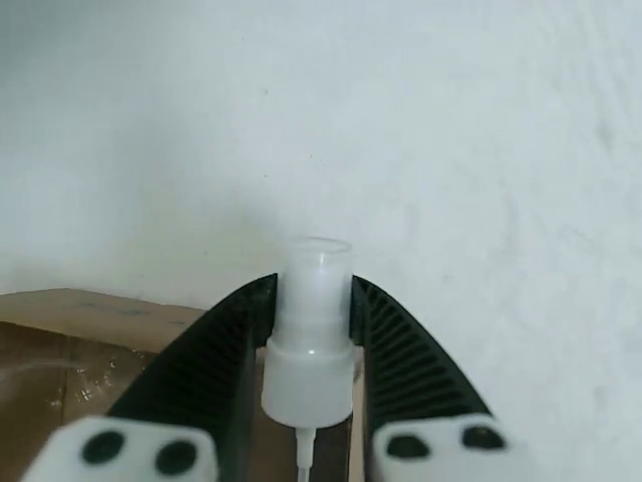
Question: I need to know if the surface at (122, 204) is closer than 9.4 cm to the camera. Return JSON.
Answer: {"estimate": false}

Question: Looking at this photo, is the surface at (23, 71) or the surface at (260, 201) farther from where the picture was taken? Return JSON.
Answer: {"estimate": "surface at (23, 71)"}

Question: I'd like the distance from the camera to the surface at (305, 61). (Unit: centimetres) Return JSON.
Answer: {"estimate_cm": 19.8}

Question: The surface at (258, 144) is it farther from camera than the surface at (555, 215)? Return JSON.
Answer: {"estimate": true}

